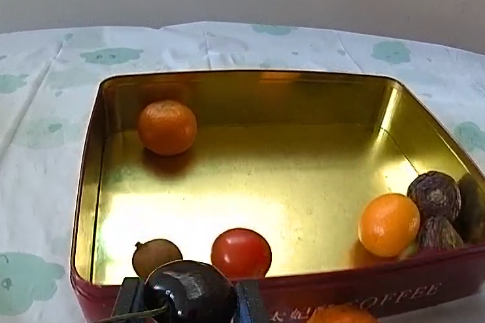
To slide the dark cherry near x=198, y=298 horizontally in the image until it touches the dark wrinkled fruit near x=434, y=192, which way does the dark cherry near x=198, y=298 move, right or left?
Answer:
Right
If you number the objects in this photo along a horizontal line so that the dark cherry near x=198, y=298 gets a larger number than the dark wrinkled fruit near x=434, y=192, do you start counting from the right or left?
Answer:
Right
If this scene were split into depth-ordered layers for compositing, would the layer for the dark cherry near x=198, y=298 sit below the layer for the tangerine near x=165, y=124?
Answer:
No
